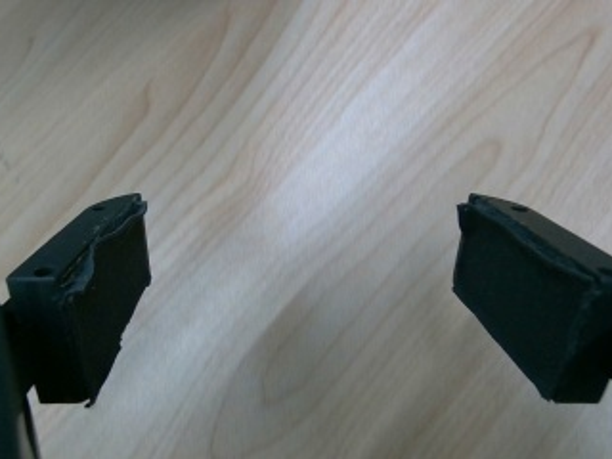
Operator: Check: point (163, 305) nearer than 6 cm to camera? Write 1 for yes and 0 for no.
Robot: 0
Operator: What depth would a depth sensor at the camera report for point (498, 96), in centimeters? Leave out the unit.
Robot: 13.8
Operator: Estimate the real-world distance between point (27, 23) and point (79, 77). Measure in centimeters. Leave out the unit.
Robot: 6.8
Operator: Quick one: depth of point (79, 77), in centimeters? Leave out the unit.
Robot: 19.2
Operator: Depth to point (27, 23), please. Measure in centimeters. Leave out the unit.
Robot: 21.9
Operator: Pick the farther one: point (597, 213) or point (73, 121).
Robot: point (73, 121)
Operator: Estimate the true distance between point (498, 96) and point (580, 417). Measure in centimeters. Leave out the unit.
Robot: 9.4
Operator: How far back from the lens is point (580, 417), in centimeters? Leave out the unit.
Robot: 10.3
